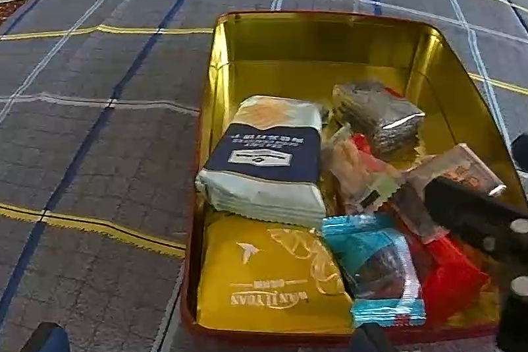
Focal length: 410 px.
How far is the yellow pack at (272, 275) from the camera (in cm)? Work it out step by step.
Real size ~ 6.0 cm
Opposite edges: (201, 270), (342, 281)
Size in pixels = sqrt((342 - 201)**2 + (281 - 270)**2) = 141 px
Depth = focal length * real size / size in pixels = 410 * 6.0 / 141 = 17.4 cm
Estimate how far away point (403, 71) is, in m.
0.291
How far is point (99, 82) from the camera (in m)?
0.319
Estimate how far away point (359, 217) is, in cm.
17.2
